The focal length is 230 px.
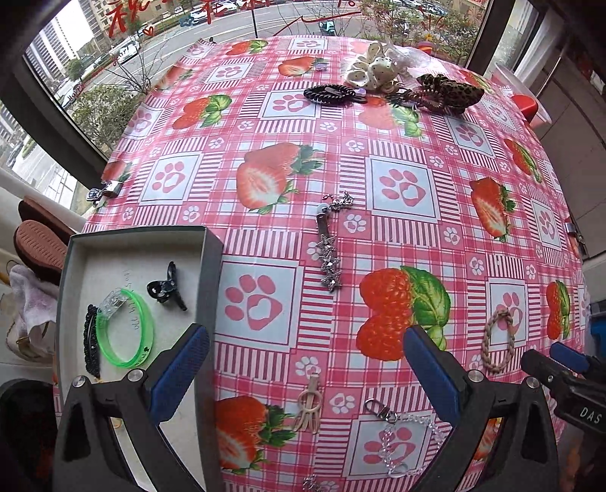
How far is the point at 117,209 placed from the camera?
0.736 feet

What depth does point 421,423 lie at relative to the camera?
0.148 metres

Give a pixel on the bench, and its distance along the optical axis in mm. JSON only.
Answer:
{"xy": [379, 133], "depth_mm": 237}

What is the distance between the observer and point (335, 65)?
0.293m

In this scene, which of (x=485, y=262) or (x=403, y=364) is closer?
(x=403, y=364)

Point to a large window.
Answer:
(114, 57)

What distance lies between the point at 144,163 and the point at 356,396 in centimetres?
36.1

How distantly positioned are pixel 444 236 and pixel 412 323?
0.296 ft

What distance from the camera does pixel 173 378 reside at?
70 millimetres

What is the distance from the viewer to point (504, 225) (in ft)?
0.655

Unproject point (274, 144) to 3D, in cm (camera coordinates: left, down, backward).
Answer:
(3.4, -12.6, -23.4)

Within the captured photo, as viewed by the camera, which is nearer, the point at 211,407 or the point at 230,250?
the point at 211,407

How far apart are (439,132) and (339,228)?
0.211 metres

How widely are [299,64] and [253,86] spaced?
10.1 centimetres

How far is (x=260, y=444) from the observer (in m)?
0.149

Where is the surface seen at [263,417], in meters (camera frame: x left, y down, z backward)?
(0.035, 0.129, -0.157)

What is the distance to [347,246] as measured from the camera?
197 mm

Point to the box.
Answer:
[76, 242]

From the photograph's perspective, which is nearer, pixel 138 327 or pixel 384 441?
pixel 384 441

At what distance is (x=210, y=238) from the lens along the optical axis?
172 millimetres
